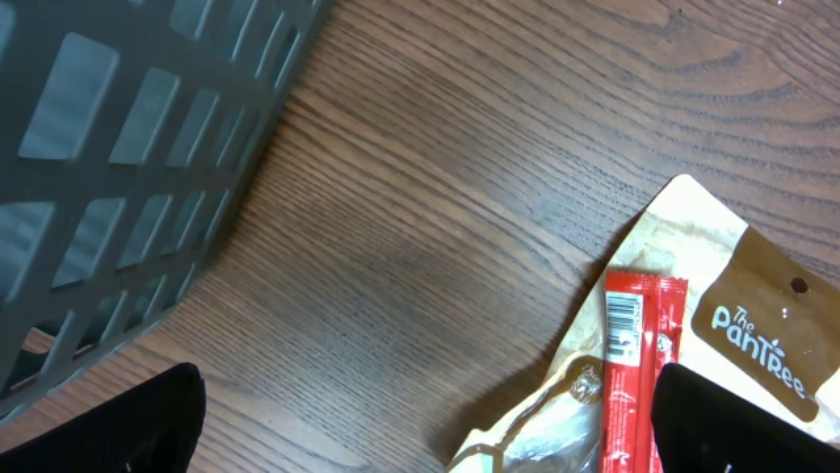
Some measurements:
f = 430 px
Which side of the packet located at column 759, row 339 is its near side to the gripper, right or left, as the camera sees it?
Left.
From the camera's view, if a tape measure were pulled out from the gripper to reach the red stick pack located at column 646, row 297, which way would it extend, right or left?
Right.
